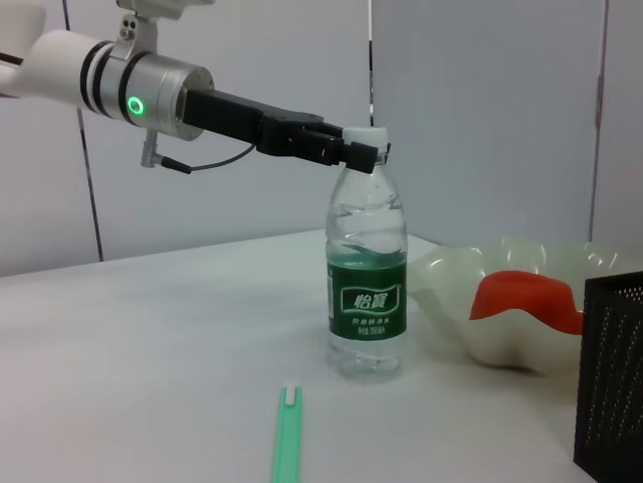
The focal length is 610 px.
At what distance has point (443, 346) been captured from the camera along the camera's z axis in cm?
50.6

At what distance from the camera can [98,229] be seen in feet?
2.655

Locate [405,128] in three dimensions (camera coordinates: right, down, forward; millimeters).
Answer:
(106, -158, 837)

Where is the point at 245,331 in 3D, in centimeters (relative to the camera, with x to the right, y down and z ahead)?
(-7.5, 8.0, 54.9)

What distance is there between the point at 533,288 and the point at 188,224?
534mm

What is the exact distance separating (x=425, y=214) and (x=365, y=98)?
200 millimetres

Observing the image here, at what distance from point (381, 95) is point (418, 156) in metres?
0.119

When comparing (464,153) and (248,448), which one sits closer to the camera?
(248,448)

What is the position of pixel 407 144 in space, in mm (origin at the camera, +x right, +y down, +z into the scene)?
(109, -136, 839)

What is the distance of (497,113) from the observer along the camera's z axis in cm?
67.6

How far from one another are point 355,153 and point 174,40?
1.525 ft

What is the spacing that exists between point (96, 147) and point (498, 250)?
0.515m

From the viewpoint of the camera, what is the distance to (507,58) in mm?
650

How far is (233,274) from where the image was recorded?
2.353 ft

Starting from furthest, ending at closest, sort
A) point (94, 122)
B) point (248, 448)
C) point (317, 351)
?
point (94, 122) > point (317, 351) > point (248, 448)

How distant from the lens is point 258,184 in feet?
2.856

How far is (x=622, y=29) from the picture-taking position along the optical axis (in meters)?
0.526

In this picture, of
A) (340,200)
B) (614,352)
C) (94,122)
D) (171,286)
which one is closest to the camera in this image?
(614,352)

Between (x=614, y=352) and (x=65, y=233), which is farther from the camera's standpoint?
(x=65, y=233)

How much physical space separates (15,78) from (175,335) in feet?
0.798

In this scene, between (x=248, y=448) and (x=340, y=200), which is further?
(x=340, y=200)

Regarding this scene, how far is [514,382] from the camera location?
0.443 m

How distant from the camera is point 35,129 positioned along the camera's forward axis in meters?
0.750
